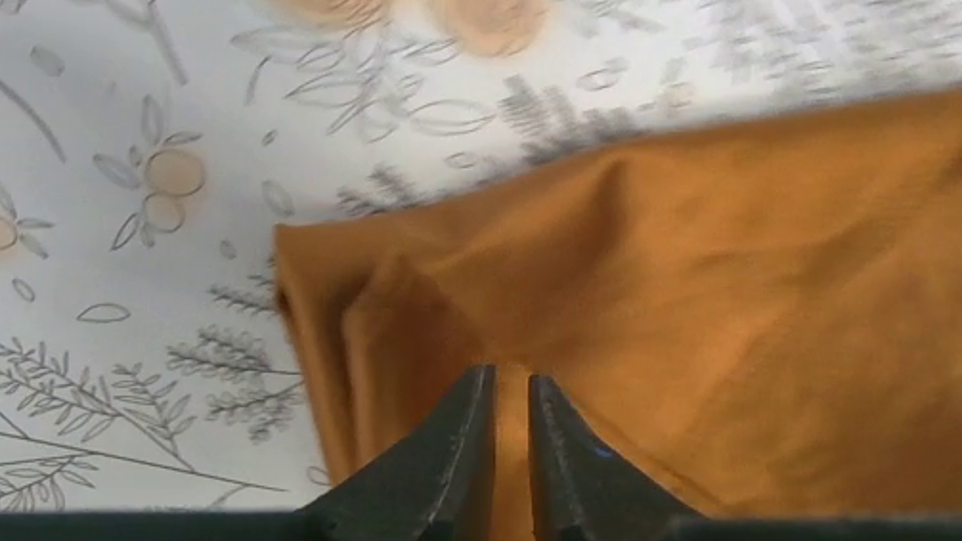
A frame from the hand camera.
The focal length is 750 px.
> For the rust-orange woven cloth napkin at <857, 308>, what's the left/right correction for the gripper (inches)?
It comes to 4.2 in right.
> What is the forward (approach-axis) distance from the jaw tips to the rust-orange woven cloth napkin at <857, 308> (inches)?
Looks like 2.5 in.
